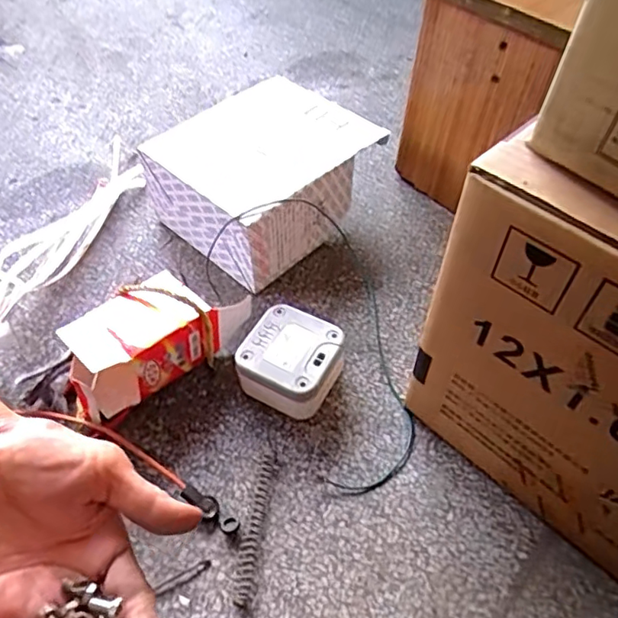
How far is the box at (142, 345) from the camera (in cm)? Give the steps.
Edge pixels: (76, 398), (251, 297)
Real size ≈ 16.6 cm
Apparent size = √((251 - 76)² + (398 - 297)²) = 202 px
Focal length ≈ 550 px
Distance = focal length · real size / apparent size = 550 · 16.6 / 202 = 45.2 cm
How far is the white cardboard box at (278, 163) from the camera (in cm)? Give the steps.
Edge pixels: (320, 95), (197, 251)
Real size ≈ 20.3 cm
Apparent size = √((320 - 197)² + (251 - 95)²) = 199 px
Distance = focal length · real size / apparent size = 550 · 20.3 / 199 = 56.1 cm
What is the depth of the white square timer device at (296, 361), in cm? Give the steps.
Edge pixels: (245, 337), (335, 382)
Real size ≈ 8.2 cm
Apparent size = √((335 - 245)² + (382 - 337)²) = 101 px
Distance = focal length · real size / apparent size = 550 · 8.2 / 101 = 44.7 cm
